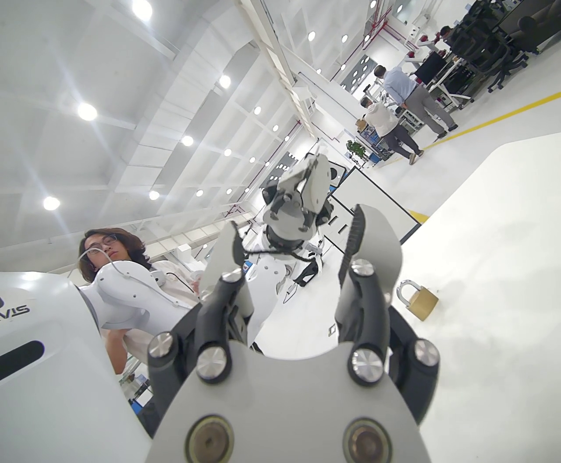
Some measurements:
Relative to the camera, the surface at (139, 34) sits at a depth of 2.4 meters.
Relative to the camera, the surface at (455, 141) sits at a depth of 3.3 meters.
Relative to the camera, the surface at (110, 149) sits at a depth of 3.2 meters.
Relative to the camera, the surface at (457, 253) sits at a depth of 0.4 meters.
Relative to the camera, the surface at (394, 179) sits at a depth of 4.7 meters.
Relative to the camera, the surface at (218, 169) sits at a depth of 5.7 meters.
From the viewpoint of this photo, the surface at (75, 148) is 2.8 meters away.
The vector from the surface at (455, 141) to the surface at (394, 179) has a length of 1.5 meters.
